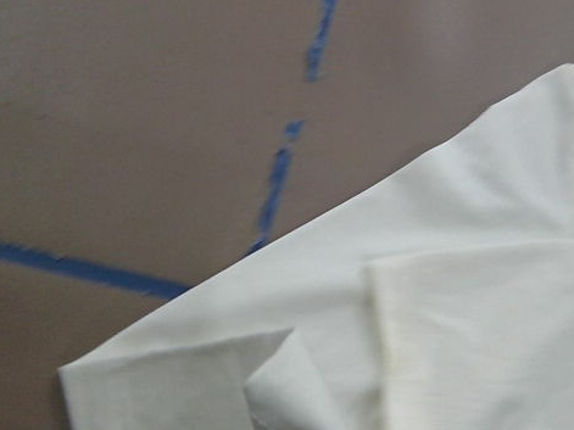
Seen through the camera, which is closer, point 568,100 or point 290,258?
point 290,258

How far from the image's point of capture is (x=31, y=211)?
33.7 centimetres

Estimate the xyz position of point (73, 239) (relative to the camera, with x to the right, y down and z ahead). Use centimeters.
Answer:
(-12.2, 1.4, 33.4)

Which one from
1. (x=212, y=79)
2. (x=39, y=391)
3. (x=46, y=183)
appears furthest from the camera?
(x=212, y=79)

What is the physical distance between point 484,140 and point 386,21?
0.11 meters

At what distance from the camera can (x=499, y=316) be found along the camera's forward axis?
33.6 cm

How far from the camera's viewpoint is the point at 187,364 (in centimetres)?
31.8

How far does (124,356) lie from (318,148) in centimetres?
16.9

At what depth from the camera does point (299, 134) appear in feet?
1.20

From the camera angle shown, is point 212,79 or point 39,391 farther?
point 212,79

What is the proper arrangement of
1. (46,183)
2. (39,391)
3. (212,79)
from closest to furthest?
(39,391) < (46,183) < (212,79)

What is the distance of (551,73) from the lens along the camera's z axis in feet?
1.27

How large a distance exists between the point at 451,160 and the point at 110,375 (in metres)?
0.24

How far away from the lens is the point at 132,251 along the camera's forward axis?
1.101 ft

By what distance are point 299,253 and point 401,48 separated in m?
0.17

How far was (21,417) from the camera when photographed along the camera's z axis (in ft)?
1.02

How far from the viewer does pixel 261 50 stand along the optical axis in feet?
1.24

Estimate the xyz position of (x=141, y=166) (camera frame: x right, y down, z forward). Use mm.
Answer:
(-87, -29, 351)

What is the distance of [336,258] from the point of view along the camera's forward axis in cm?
33.9

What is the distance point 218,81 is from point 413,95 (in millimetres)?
130

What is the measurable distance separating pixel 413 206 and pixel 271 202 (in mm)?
90

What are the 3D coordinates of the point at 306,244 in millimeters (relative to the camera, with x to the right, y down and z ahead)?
(12, 18, 342)

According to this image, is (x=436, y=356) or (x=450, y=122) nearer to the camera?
(x=436, y=356)
